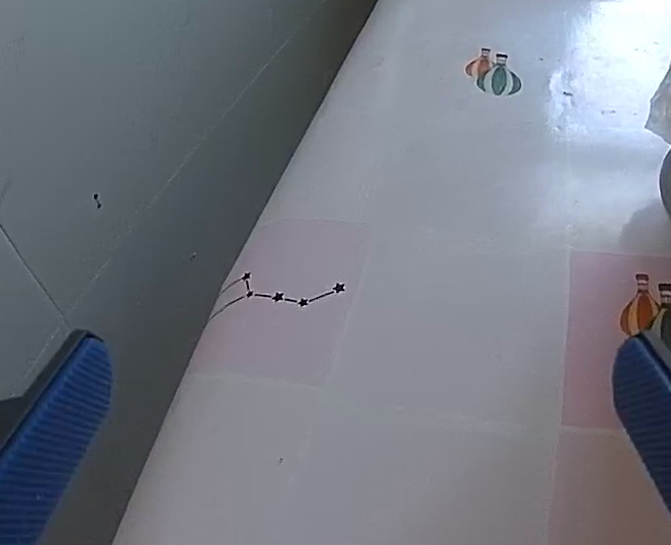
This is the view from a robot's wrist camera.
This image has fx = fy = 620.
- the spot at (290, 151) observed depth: 0.891 meters.
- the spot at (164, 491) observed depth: 0.249 meters.
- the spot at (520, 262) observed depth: 0.299 meters.
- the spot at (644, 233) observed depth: 0.296 meters.
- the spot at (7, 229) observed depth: 0.455 meters.
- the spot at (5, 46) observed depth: 0.403 meters.
